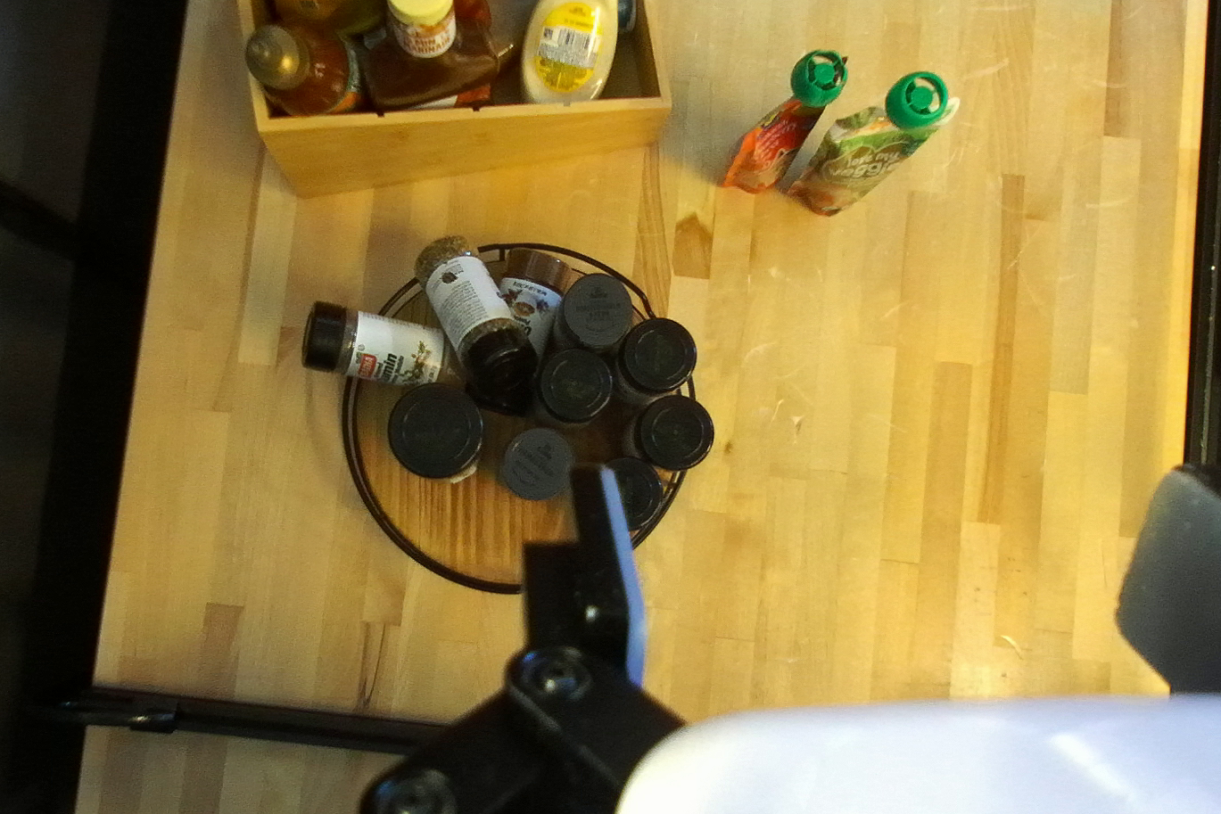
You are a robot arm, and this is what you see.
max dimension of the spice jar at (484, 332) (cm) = 13.1
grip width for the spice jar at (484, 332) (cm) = 4.2
